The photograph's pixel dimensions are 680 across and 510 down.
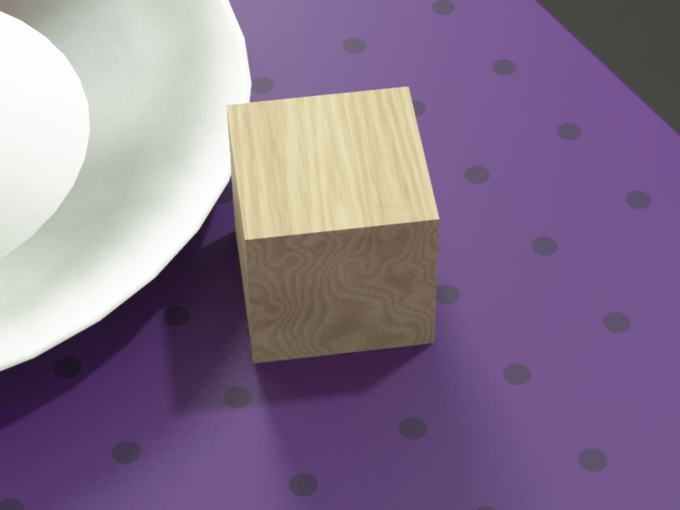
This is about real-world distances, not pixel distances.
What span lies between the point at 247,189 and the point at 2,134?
0.121 m

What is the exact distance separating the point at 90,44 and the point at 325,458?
0.184m

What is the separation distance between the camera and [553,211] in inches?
23.86

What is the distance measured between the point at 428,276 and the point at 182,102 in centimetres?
11.7

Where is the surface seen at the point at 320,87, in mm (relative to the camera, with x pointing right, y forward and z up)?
(-6, 645, 56)

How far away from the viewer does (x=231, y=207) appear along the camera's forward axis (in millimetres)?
608

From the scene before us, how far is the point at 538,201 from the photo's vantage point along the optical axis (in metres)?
0.609

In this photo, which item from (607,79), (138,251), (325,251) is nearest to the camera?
(325,251)

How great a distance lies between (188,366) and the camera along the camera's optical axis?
56.6 cm

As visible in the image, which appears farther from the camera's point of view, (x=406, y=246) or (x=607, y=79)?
(x=607, y=79)

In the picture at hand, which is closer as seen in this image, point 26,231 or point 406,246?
point 406,246

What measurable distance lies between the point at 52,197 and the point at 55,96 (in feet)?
0.150

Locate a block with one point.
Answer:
[333,223]

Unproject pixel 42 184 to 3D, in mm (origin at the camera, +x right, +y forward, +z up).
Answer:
(-93, 611, 22)

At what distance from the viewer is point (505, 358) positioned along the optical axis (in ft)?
1.860

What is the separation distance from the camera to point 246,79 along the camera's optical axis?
61.6 centimetres

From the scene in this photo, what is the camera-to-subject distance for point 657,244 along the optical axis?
0.596m

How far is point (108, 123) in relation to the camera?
626mm
